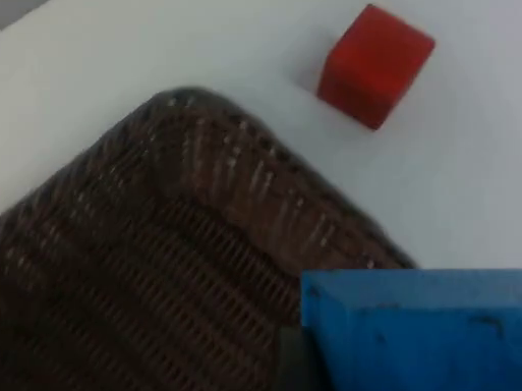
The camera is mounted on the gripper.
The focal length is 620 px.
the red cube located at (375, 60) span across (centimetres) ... 5.0
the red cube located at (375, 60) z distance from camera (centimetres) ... 37.8
